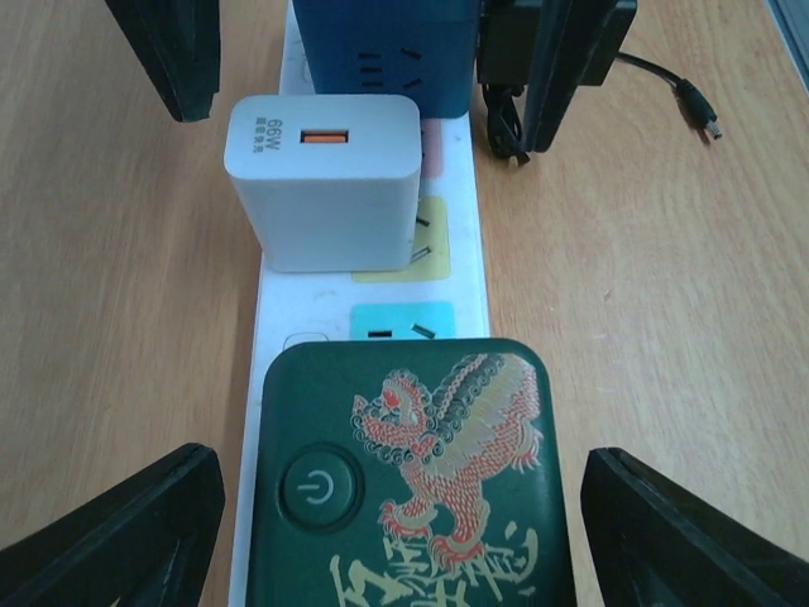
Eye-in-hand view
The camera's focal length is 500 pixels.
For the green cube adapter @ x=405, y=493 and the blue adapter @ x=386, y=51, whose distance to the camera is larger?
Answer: blue adapter
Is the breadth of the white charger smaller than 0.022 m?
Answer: No
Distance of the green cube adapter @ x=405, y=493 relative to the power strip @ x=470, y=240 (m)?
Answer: 0.106
